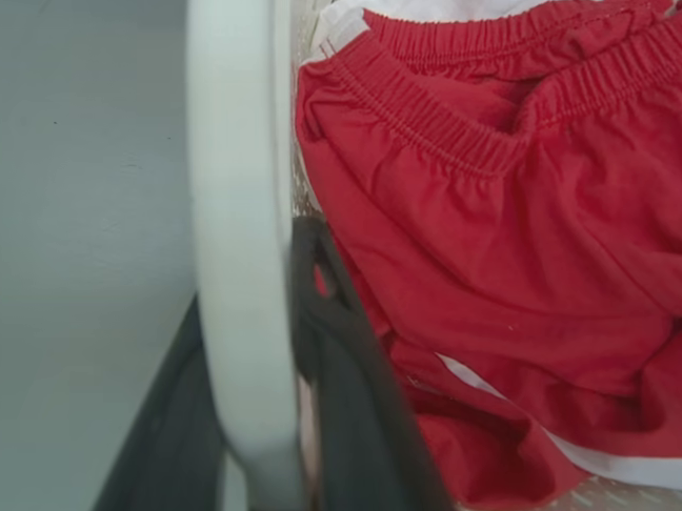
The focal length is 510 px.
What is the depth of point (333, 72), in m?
0.169
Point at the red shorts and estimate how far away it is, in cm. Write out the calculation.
Pixel: (596, 167)
Opposite edges: (603, 2), (676, 487)
Span in the image = sqrt((676 - 603)^2 + (487 - 2)^2) = 490 px
Real span ≈ 16.5 cm
Depth = focal length * real span / span in the image = 510 * 16.5 / 490 = 17.2 cm
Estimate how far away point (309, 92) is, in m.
0.171
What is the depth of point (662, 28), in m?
0.165
